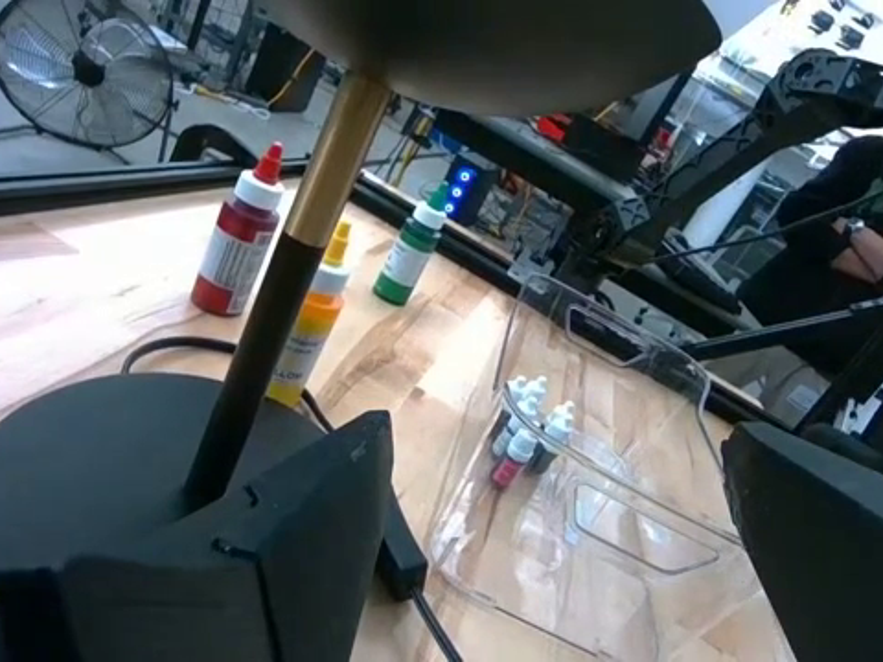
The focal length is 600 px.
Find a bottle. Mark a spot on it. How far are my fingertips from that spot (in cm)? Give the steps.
Where the fingertips would meet: at (566, 441), depth ~ 11.0 cm
Bottle: at (245, 221), depth ~ 39.1 cm
Forward = object depth - fingertip depth = 39.1 - 11.0 = 28.1 cm
Right of the fingertips ~ -18.5 cm
Down from the fingertips ~ -9.6 cm
Total distance = sqrt(forward**2 + right**2 + down**2) = sqrt(28.1**2 + (-18.5)**2 + (-9.6)**2) = 35.0 cm
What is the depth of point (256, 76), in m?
3.042
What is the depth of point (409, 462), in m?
0.384
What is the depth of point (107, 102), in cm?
176.3
